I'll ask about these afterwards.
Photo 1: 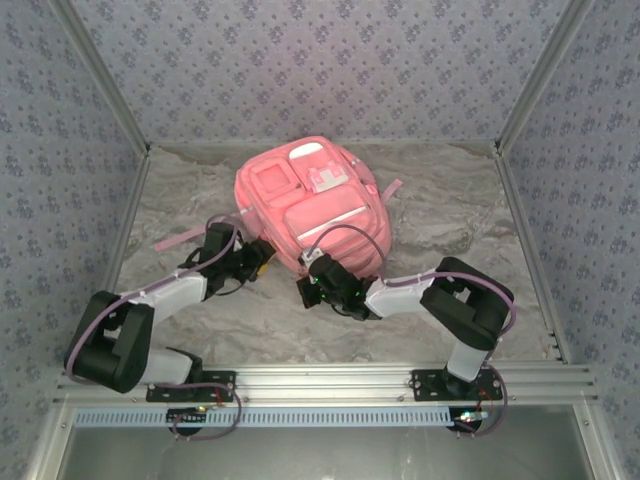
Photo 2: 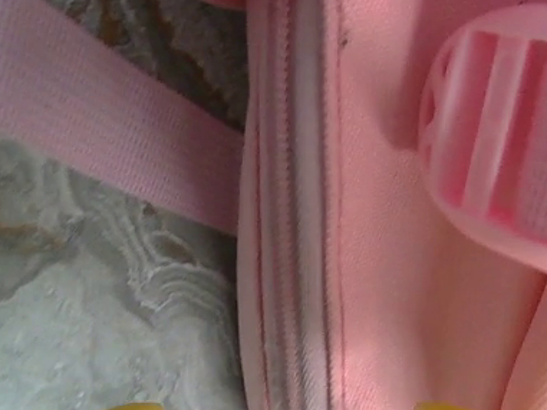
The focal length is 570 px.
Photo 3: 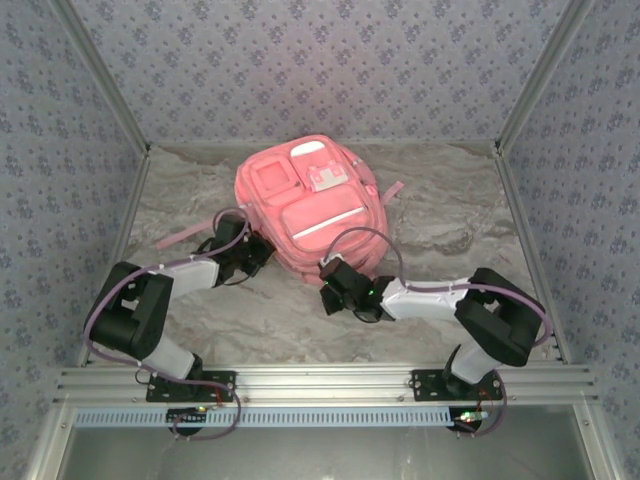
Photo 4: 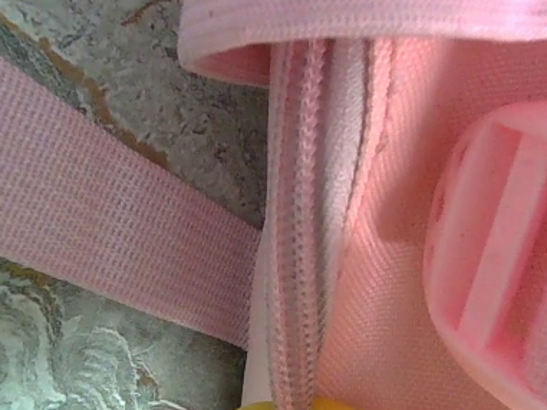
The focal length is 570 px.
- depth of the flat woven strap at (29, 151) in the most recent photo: 8.9 cm.
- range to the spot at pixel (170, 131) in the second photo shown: 13.1 cm.
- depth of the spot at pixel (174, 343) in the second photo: 14.7 cm.
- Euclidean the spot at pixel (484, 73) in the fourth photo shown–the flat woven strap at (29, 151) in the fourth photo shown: 7.0 cm.
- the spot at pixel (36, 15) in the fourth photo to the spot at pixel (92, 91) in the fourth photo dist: 1.4 cm.
